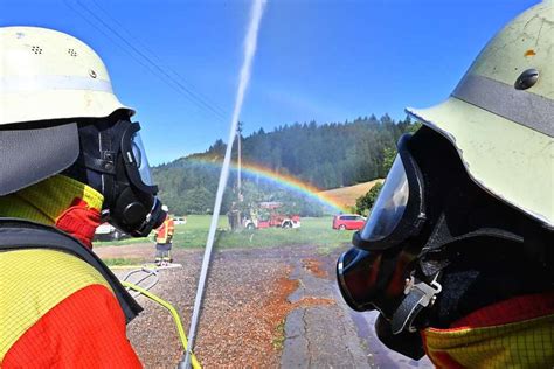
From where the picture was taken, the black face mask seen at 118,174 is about 113.8 centimeters away.
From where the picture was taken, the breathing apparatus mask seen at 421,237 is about 92.5 centimeters away.
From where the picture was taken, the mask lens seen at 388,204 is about 102.5 centimeters away.
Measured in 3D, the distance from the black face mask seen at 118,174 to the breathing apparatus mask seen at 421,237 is 48.4 centimeters.
